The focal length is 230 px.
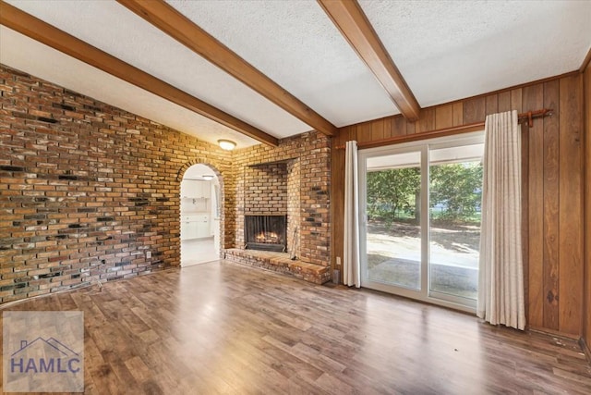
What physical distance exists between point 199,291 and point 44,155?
9.79 ft

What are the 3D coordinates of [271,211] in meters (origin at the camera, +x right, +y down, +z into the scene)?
(-0.52, 0.30, 5.17)

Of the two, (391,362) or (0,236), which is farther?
(0,236)

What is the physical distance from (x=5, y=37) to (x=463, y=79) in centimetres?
493

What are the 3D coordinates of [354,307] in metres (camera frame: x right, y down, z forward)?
(0.74, 1.39, 2.96)

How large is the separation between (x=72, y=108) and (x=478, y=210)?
587 centimetres

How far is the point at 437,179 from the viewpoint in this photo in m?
3.08

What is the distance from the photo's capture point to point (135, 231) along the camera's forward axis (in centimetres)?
423

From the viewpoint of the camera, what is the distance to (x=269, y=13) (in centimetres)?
185

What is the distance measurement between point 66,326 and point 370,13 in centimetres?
412

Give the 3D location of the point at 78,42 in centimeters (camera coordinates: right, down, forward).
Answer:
(-230, -164, 248)

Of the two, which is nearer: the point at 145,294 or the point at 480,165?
the point at 480,165

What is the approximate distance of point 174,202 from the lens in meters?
4.76

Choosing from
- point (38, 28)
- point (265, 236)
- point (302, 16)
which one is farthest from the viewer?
point (265, 236)

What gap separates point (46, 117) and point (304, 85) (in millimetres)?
3789

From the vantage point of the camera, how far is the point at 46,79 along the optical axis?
11.0ft

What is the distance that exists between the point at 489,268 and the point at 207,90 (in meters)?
4.00

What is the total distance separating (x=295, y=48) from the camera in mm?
2203

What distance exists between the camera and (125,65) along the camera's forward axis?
9.15 feet

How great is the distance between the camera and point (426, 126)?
3.05 m

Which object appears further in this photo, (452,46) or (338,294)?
(338,294)

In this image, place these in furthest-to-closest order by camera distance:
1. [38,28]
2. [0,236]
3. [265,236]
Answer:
1. [265,236]
2. [0,236]
3. [38,28]

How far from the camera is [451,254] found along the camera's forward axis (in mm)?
2990
